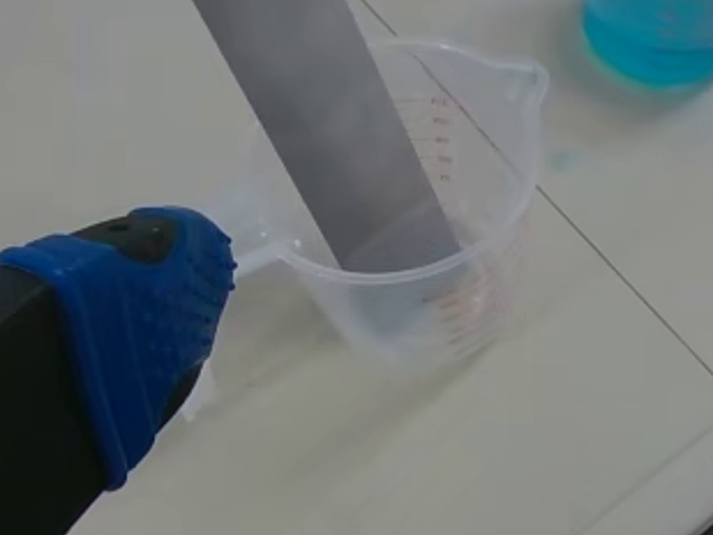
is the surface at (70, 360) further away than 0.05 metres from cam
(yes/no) yes
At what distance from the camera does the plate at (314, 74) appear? Depth: 0.297 metres.
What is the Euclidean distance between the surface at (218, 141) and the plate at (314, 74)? Around 0.110 metres, point to point.
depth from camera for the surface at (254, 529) Close to 0.311 metres.
